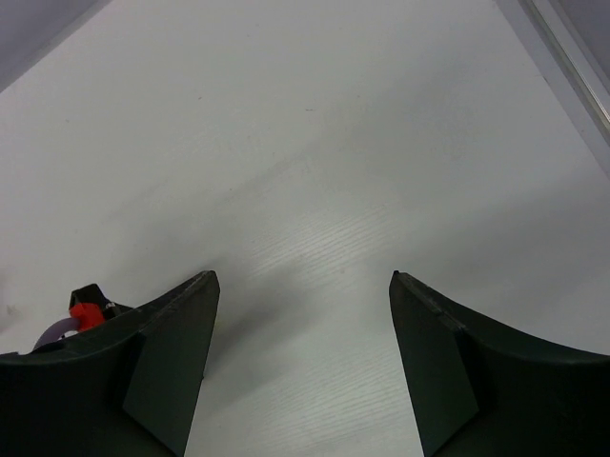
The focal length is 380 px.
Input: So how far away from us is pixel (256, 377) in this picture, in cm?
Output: 36.2cm
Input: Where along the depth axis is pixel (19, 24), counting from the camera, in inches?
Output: 17.4in
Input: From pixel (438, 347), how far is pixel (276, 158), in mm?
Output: 291mm
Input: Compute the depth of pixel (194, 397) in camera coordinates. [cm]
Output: 12.0cm
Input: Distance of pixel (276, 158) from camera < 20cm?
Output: nope
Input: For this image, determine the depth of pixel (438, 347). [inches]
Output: 3.6in
